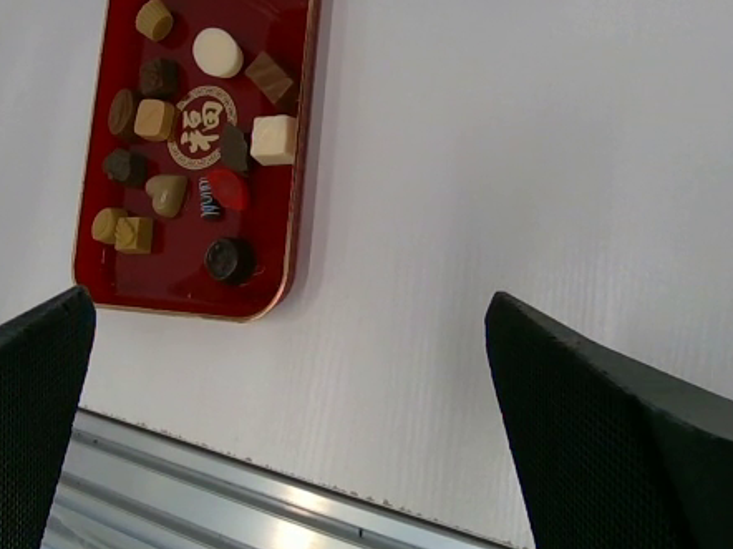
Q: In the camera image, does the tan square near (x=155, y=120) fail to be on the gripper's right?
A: yes
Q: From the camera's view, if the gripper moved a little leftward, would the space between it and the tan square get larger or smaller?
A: smaller
